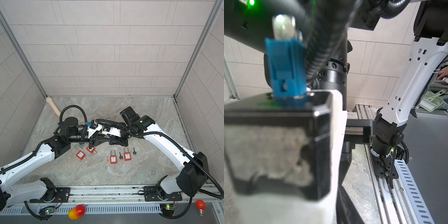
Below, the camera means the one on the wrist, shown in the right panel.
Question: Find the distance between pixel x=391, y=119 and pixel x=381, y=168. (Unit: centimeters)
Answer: about 16.3cm

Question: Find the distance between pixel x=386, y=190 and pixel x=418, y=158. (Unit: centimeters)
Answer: about 19.7cm

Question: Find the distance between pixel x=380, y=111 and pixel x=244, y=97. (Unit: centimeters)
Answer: about 77.8cm

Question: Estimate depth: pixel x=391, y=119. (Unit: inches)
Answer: about 14.8in

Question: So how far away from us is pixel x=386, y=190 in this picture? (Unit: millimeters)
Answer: about 378mm

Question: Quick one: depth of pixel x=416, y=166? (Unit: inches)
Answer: about 18.3in

